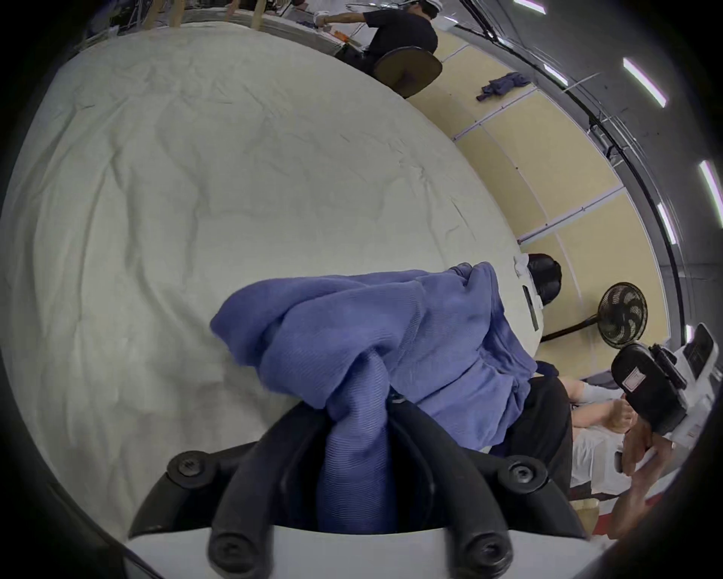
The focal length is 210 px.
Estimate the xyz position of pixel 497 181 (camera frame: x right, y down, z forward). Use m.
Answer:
(0.965, -0.773, 1.201)

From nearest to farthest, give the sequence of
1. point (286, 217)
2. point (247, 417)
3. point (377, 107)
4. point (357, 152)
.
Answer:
point (247, 417), point (286, 217), point (357, 152), point (377, 107)

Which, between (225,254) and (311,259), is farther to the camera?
(311,259)

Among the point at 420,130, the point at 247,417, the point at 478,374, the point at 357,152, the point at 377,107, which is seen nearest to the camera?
the point at 247,417

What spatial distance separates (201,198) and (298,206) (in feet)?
0.224

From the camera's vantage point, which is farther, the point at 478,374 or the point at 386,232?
the point at 386,232

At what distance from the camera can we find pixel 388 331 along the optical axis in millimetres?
89

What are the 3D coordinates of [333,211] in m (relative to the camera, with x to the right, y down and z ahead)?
(-0.022, -0.063, 0.162)

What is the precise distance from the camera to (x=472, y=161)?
1311 mm

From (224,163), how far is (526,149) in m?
1.773

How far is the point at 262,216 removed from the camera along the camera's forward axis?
122 millimetres

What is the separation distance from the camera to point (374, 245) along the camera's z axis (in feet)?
0.579

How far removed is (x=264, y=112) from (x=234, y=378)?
0.779 ft

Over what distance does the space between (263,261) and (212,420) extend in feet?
0.290

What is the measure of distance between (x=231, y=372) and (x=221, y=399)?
14 mm

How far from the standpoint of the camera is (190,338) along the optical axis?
0.253ft

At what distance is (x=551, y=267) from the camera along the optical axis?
86.1 centimetres

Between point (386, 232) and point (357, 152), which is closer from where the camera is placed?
point (386, 232)

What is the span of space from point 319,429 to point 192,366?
0.064 metres

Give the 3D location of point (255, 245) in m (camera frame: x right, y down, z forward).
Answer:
(-0.062, -0.027, 0.114)

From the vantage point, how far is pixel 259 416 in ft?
0.273

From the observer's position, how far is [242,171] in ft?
0.399

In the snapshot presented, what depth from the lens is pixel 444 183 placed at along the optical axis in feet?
1.301
